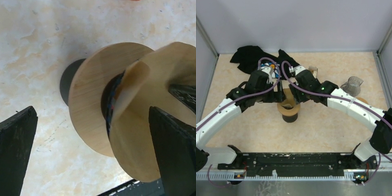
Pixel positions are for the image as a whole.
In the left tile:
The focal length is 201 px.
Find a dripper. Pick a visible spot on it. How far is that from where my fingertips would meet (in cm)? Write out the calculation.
Where the fingertips would meet: at (92, 112), depth ~ 14.9 cm
Dripper: at (92, 95), depth ~ 19.2 cm
Ahead = object depth - fingertip depth = 19.2 - 14.9 = 4.3 cm
Right of the fingertips ~ 0.0 cm
Down from the fingertips ~ -1.0 cm
Straight-line distance = sqrt(ahead**2 + right**2 + down**2) = sqrt(4.3**2 + 0.0**2 + (-1.0)**2) = 4.4 cm
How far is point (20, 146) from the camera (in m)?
0.114
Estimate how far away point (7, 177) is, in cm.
9.8
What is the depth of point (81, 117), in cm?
19.2
